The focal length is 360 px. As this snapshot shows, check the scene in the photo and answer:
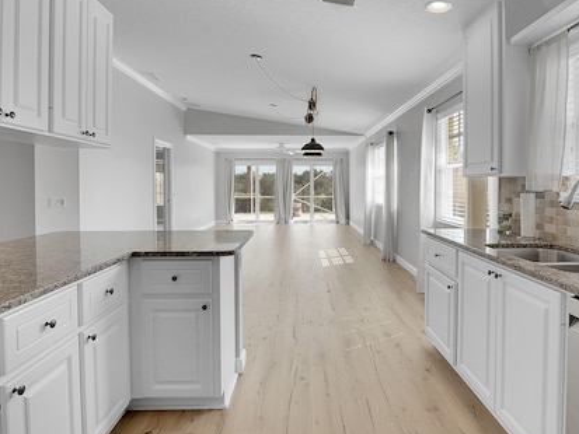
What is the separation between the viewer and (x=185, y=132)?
7.72 metres

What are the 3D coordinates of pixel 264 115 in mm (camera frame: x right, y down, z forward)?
(-497, -2112, 7342)

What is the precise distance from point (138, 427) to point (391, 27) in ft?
10.0

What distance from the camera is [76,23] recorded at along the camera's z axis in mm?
1952

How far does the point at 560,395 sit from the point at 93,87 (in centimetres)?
270

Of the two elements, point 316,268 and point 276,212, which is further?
point 276,212

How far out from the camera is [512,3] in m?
2.07

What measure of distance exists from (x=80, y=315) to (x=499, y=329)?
1.89 metres

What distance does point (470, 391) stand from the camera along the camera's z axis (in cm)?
224

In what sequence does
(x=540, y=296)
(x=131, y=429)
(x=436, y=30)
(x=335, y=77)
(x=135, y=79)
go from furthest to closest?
(x=135, y=79) → (x=335, y=77) → (x=436, y=30) → (x=131, y=429) → (x=540, y=296)

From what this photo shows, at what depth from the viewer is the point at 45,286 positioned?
4.50 feet

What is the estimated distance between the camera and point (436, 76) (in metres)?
3.64

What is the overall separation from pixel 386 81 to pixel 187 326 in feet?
11.2

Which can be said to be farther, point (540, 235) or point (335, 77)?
point (335, 77)

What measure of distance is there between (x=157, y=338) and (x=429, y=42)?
2.91m

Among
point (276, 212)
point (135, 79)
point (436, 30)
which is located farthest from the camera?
point (276, 212)

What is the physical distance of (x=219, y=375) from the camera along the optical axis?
2.04 m

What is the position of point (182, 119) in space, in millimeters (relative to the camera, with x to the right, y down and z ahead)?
(-2194, -2059, 7566)

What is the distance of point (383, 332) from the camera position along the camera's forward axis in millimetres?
3096

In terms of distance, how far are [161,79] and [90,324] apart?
4570 millimetres

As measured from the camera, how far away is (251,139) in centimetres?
851

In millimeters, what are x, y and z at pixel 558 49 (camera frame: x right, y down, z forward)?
(1563, -973, 1927)

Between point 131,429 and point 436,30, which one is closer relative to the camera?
point 131,429
